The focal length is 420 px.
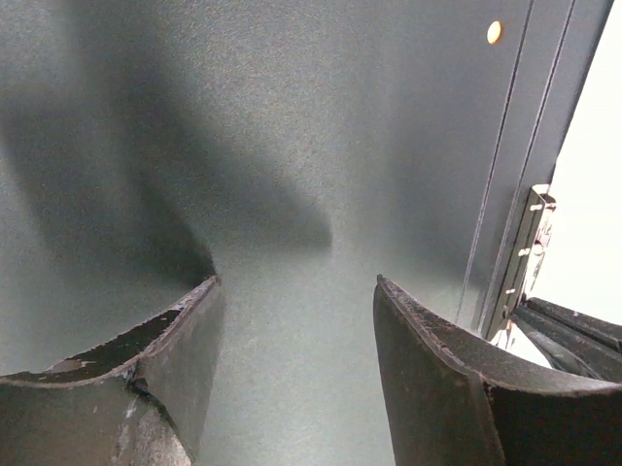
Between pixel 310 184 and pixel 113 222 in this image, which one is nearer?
pixel 113 222

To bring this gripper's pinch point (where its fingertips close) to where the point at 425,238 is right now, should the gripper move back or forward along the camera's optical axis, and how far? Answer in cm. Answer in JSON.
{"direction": "forward", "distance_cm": 3.5}

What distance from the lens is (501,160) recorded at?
0.18 metres

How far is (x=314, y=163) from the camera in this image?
5.76 inches

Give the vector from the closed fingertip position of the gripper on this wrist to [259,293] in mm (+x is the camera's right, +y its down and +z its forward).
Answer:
(-15, 4, 10)

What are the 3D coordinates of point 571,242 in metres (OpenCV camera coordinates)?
(0.143, 0.005, 0.231)

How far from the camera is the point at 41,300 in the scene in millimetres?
126

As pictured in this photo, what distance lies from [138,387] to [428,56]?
0.14m

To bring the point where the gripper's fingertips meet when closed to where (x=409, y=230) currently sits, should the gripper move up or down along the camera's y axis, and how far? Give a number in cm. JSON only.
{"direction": "up", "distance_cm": 2.0}

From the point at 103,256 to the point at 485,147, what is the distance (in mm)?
152

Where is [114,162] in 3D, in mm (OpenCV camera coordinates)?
(-56, -20, 119)

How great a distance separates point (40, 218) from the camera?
116mm

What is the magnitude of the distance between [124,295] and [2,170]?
0.168 feet

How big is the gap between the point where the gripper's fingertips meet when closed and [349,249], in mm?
31

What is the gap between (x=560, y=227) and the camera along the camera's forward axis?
0.22 m

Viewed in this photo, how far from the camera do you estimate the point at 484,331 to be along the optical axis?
0.775ft

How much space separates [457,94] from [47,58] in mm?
134

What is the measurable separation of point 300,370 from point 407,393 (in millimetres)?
94

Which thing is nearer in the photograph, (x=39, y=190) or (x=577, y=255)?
(x=39, y=190)

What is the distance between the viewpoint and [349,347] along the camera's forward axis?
19.4 centimetres

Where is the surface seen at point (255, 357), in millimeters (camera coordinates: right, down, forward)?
(-23, 52, 172)

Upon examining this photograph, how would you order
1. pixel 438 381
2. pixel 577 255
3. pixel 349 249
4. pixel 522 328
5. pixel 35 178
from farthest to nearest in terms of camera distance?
pixel 577 255, pixel 522 328, pixel 349 249, pixel 35 178, pixel 438 381

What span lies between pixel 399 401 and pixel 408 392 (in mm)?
10

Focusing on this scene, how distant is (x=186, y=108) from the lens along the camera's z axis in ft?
0.40

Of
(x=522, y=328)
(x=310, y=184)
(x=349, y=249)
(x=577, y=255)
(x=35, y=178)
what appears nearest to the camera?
(x=35, y=178)

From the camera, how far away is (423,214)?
178 mm

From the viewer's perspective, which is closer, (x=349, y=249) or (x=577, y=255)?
(x=349, y=249)
